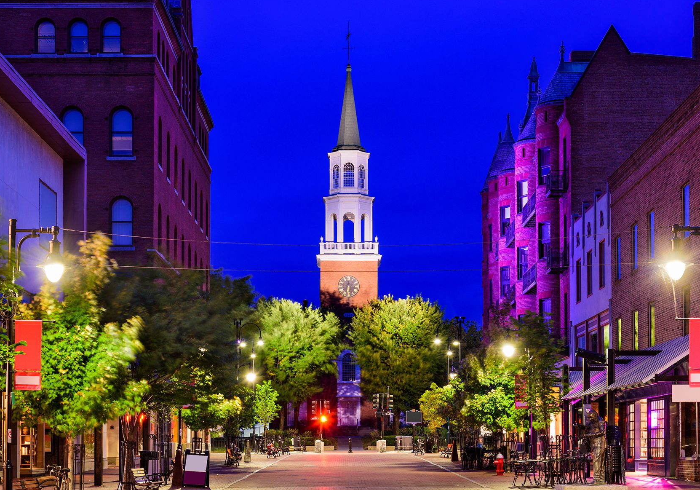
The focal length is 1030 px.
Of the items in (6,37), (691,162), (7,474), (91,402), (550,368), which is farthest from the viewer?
(6,37)

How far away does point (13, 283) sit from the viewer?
18.7 m

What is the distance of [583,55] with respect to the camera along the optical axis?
198 ft

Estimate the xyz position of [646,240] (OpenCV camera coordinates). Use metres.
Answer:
(10.83, -0.15, 37.68)

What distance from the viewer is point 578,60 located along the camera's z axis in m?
60.2

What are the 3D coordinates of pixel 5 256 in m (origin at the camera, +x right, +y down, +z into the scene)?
(-6.23, 0.21, 18.64)

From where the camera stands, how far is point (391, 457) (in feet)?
209

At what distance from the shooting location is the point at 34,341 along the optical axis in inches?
785

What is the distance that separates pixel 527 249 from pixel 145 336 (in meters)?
38.4

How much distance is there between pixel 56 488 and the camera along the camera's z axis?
918 inches

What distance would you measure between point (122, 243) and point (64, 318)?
2461 cm

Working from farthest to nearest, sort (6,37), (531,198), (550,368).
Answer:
(531,198) → (6,37) → (550,368)

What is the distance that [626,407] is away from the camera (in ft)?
128

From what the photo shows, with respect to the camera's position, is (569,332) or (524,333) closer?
(524,333)

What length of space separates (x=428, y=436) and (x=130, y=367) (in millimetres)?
43222

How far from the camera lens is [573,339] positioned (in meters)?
50.6

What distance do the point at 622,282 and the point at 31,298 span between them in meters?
23.0

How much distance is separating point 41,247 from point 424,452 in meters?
44.0

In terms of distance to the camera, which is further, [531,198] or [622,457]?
[531,198]

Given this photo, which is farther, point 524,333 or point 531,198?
point 531,198

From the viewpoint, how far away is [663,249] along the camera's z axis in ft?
115

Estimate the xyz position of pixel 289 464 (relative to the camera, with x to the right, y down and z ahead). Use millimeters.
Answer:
(-3064, 11183, 52642)

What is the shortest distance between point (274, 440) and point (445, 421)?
1307cm
